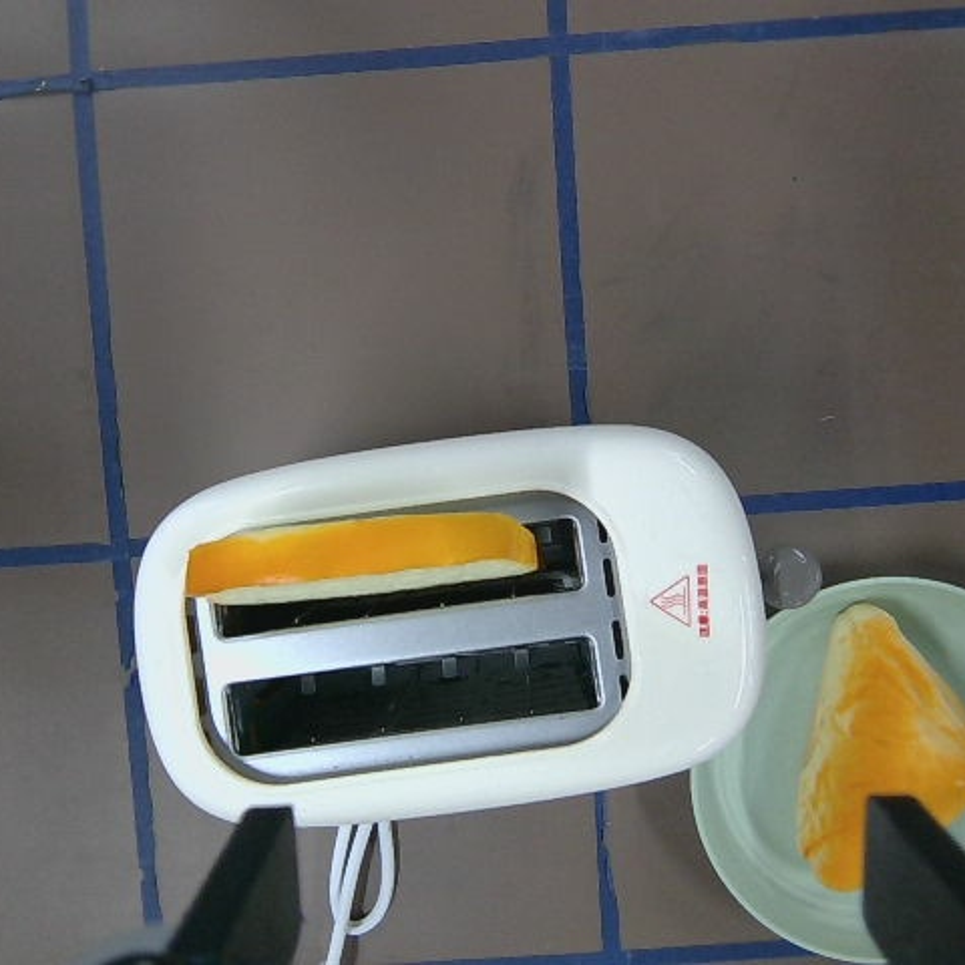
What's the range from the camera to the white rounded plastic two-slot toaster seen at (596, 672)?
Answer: 32.8 cm
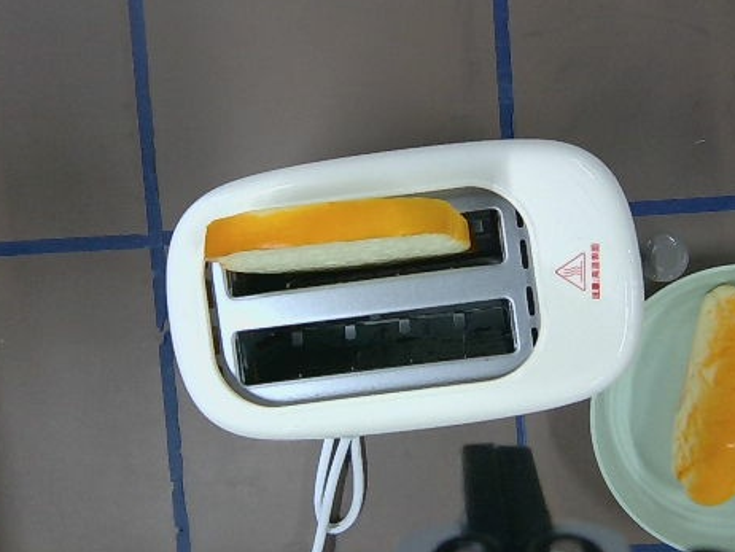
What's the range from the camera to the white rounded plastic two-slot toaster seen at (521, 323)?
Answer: 34.0 cm
